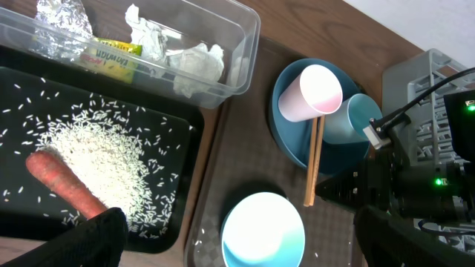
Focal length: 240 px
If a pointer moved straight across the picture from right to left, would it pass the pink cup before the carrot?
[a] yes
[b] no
[a]
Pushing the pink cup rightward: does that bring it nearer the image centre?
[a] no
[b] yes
[a]
